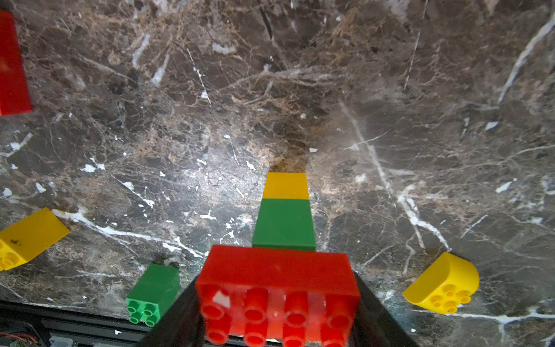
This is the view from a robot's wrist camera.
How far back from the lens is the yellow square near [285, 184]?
Estimated at 5.6 inches.
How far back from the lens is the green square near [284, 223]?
Estimated at 4.2 inches.
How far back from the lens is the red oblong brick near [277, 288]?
Estimated at 2.9 inches.
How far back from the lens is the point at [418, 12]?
Estimated at 4.6 inches.
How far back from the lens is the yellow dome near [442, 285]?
Estimated at 7.0 inches.
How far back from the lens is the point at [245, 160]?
Estimated at 6.3 inches.
